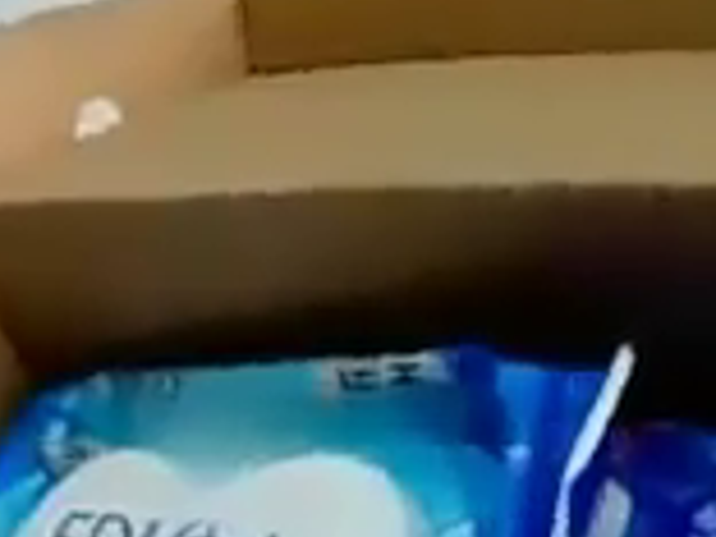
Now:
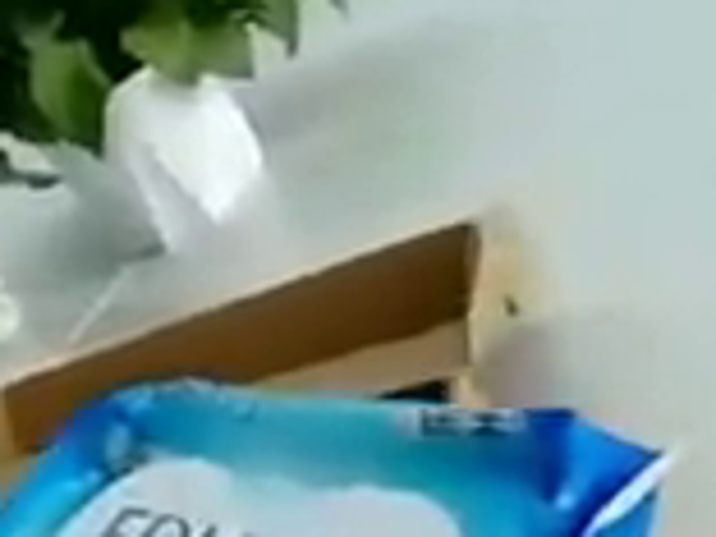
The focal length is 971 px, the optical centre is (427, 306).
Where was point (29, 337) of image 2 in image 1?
out of view
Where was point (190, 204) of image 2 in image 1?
out of view
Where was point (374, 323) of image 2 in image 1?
out of view
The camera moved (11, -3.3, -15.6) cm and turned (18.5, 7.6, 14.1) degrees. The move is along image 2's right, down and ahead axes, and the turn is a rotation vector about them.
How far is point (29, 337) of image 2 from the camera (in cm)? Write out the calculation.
Match in image 1: out of view, so can't triangulate
Depth by eye ≈ 70.9 cm
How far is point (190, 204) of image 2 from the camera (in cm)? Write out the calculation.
Match in image 1: out of view, so can't triangulate
Depth by eye ≈ 69.2 cm
